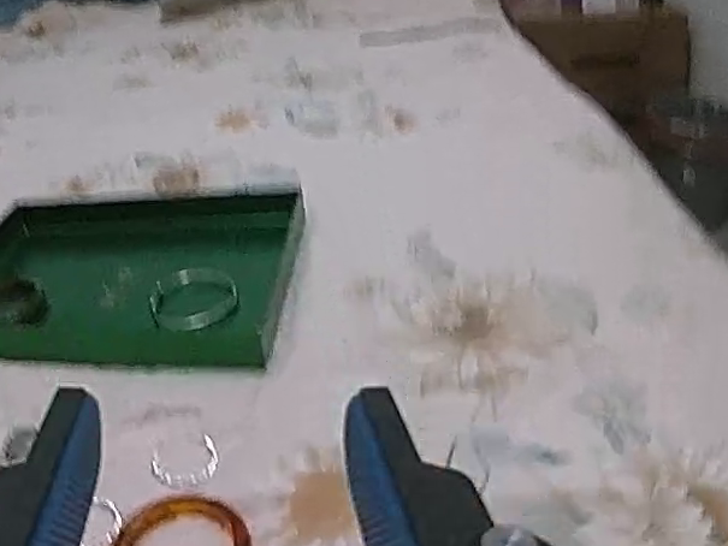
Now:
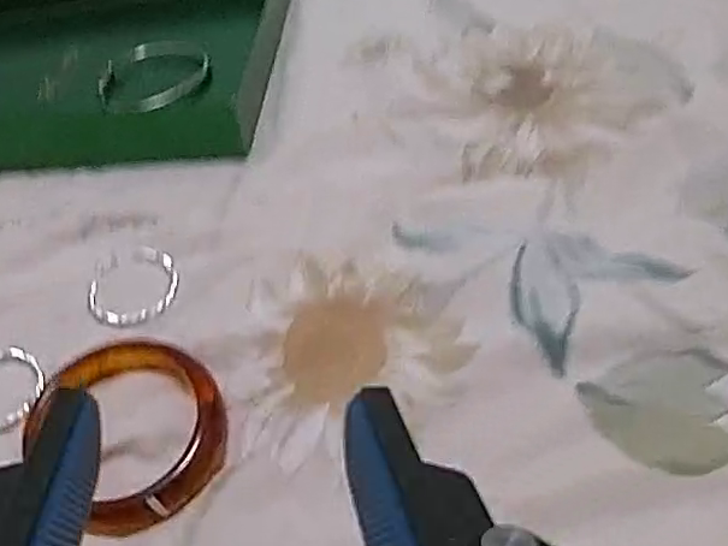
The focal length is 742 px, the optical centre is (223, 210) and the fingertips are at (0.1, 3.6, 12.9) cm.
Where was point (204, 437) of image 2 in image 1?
out of view
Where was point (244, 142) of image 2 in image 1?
[264, 356]
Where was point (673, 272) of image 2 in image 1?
[558, 458]
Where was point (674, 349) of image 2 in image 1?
[551, 508]
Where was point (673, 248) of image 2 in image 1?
[562, 441]
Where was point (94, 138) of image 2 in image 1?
[149, 346]
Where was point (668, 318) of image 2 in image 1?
[550, 488]
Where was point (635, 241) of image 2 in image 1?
[536, 436]
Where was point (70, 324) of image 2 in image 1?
[139, 482]
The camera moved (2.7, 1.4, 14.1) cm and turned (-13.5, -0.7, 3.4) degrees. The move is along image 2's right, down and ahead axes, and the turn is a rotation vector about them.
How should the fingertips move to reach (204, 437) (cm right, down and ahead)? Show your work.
Same point in image 1: out of view, so can't triangulate
Depth: about 24.0 cm
Right of the camera: about -0.6 cm
Down from the camera: about 7.6 cm
From the fingertips = (right, down, depth) - fingertips = (-0.6, 7.6, 24.0) - (0.1, 3.6, 12.9) = (-0.7, 4.0, 11.1) cm
Between the fingers? no
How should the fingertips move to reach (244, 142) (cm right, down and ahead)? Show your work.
Same point in image 1: (264, 356)
Lens distortion: too large to triangulate
Depth: about 36.2 cm
Right of the camera = (x - centre x) * depth / focal length = (244 - 223) * 36.2 / 742 = 1.0 cm
Down from the camera = (y - centre y) * depth / focal length = (142 - 210) * 36.2 / 742 = -3.3 cm
From the fingertips = (right, down, depth) - fingertips = (1.0, -3.3, 36.2) - (0.1, 3.6, 12.9) = (0.9, -6.9, 23.3) cm
Between the fingers? no
